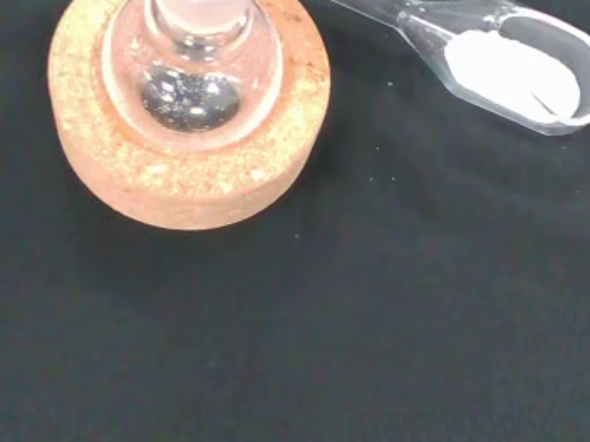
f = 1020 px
Query: Please report the distance between the lens and pixel 379,201. No need to be exact.
Result: 32 cm
Query: Estimate the camera's range to pixel 483,312. No need to be exact.
Result: 31 cm
Query: Camera-to-pixel 12,372 range? No need to be exact.
Result: 29 cm
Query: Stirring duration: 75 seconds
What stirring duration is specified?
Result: 75 seconds
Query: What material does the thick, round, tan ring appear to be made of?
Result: The ring appears to be made of cork.
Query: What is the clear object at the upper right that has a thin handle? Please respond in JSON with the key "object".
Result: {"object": "scoop"}
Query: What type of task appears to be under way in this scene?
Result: Laboratory powder handling
Query: Camera distance of the spot @ 190,94? No need to be exact.
Result: 28 cm
